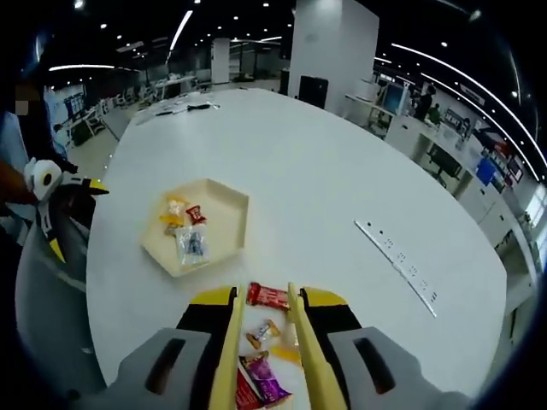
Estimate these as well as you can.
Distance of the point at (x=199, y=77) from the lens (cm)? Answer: 437.4 cm
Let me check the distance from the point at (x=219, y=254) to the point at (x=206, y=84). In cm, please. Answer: 627.5 cm
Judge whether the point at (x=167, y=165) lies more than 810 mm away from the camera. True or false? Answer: false
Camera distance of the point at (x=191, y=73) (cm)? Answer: 416.4 cm
